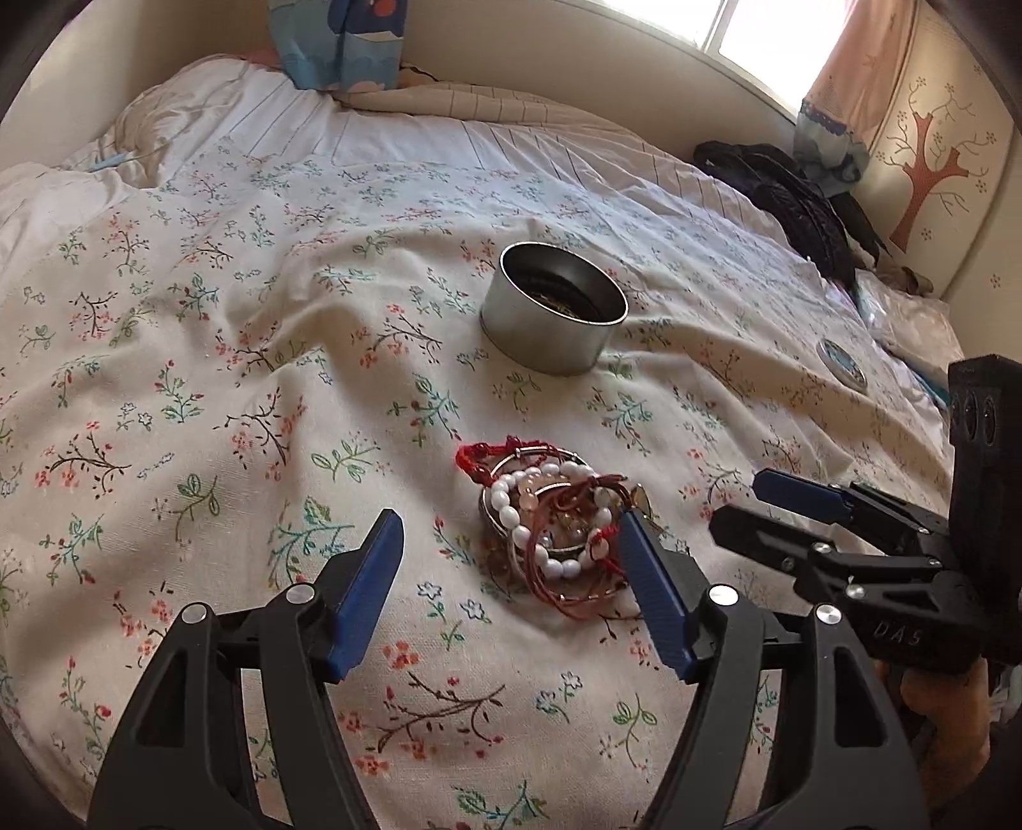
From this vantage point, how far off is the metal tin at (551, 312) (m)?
0.236 m
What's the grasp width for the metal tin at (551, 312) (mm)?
87 mm
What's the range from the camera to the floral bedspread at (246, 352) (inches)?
8.8 in
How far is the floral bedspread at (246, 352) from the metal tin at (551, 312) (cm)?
20.6 cm
